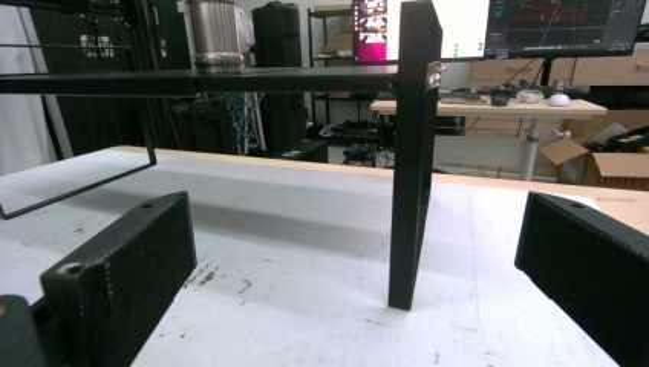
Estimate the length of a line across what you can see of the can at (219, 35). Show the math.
Physical span ≈ 3.6 cm
Endpoints: (194, 38), (238, 33)
Span in the image = √((238 − 194)² + (38 − 33)²) = 44 px
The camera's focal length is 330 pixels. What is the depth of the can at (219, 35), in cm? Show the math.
Depth = focal length × physical span / span in the image = 330 × 3.6 / 44 = 27.0 cm
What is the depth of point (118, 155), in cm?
61.0
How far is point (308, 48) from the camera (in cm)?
317.8
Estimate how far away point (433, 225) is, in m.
0.32
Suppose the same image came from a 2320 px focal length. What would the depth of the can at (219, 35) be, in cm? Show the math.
Depth = focal length × physical span / span in the image = 2320 × 3.6 / 44 = 189.8 cm
